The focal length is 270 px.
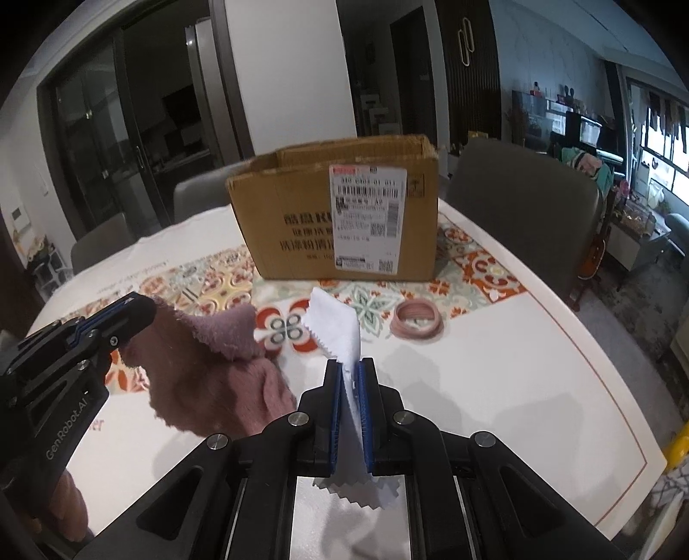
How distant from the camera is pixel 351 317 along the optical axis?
0.134 meters

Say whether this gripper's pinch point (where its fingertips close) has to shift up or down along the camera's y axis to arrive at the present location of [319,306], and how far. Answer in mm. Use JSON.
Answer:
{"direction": "up", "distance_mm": 31}

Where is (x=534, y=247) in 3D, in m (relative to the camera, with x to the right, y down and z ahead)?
(0.303, -0.081, 0.350)

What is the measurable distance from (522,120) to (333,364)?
308.9 cm

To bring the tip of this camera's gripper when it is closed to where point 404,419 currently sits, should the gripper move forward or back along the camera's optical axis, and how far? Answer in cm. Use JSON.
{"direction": "back", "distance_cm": 5.3}

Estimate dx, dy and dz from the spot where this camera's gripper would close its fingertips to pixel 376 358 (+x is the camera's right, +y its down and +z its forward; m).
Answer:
(0.025, 0.021, 0.115)

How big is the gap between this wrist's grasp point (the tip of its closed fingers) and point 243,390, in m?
0.117

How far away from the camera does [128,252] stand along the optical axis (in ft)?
1.981

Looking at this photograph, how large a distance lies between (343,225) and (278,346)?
0.146 metres

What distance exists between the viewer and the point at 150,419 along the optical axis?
0.208 metres

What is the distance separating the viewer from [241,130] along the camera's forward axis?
1.178m

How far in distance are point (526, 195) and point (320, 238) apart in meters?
0.364

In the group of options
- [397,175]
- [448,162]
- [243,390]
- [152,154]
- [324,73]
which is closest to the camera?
[243,390]

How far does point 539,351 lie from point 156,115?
165.46 inches

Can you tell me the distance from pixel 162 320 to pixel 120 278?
1.876 ft

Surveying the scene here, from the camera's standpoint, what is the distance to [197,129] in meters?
2.660

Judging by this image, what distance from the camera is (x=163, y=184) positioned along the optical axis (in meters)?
2.668

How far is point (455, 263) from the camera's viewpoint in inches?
13.16

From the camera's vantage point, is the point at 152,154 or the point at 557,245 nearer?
the point at 557,245

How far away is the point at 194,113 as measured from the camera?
2477 mm

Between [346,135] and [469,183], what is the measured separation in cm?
110.4

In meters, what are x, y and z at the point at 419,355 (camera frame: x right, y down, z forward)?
(0.067, 0.055, 0.240)

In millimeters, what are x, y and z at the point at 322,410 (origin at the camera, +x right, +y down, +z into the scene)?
(-9, 39, 85)

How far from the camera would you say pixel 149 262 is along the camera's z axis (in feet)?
1.646

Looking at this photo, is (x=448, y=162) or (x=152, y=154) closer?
(x=448, y=162)

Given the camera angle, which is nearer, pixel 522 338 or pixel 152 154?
pixel 522 338

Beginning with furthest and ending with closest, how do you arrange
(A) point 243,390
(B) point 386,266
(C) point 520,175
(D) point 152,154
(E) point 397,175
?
(D) point 152,154 → (C) point 520,175 → (B) point 386,266 → (E) point 397,175 → (A) point 243,390
